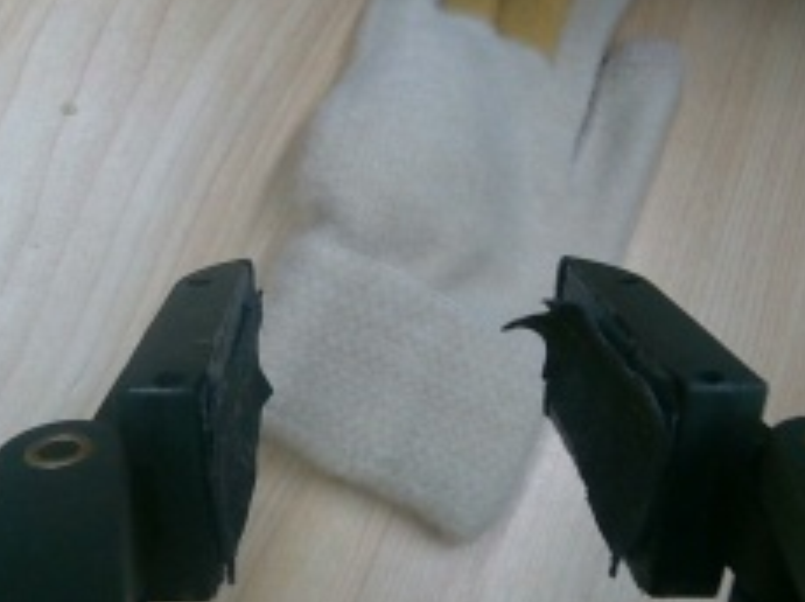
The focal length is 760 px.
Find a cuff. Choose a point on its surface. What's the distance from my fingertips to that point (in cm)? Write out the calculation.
Where the fingertips would meet: at (390, 303), depth ≈ 10.8 cm
Cuff: at (404, 425), depth ≈ 18.6 cm
Ahead = object depth − fingertip depth = 18.6 − 10.8 = 7.8 cm
Right of the fingertips ≈ 0.7 cm
Down from the fingertips ≈ 2.6 cm
Straight-line distance = √(ahead² + right² + down²) = √(7.8² + 0.7² + 2.6²) = 8.3 cm
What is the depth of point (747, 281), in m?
0.22
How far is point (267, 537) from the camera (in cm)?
18.1
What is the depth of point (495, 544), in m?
0.19
